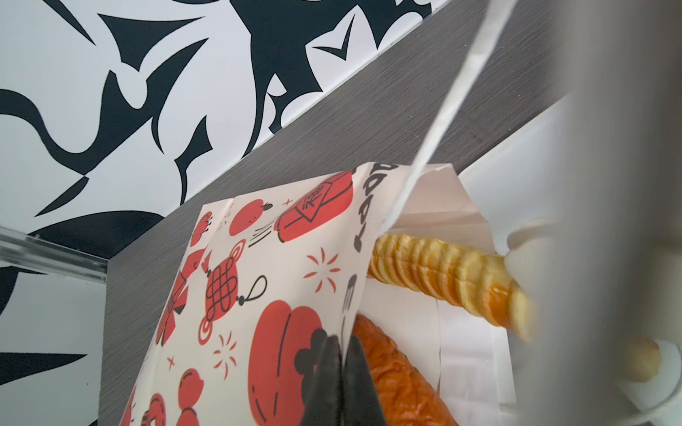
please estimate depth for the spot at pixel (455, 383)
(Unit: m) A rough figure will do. 0.24 m
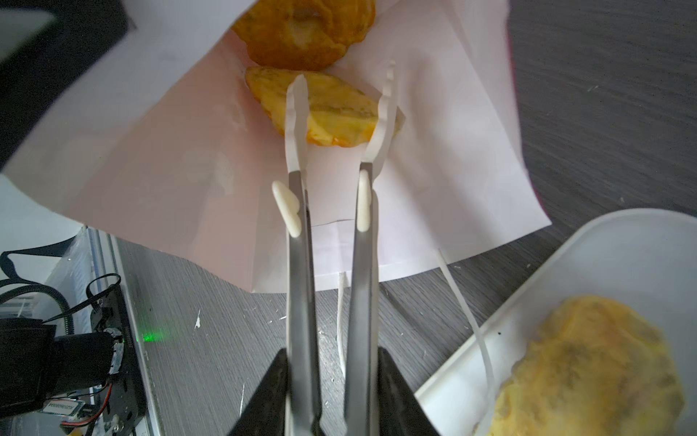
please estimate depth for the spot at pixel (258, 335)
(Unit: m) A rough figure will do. 0.25 m
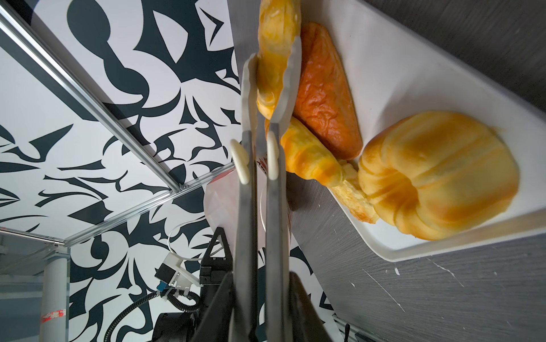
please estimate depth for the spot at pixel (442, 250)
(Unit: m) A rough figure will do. 0.17 m
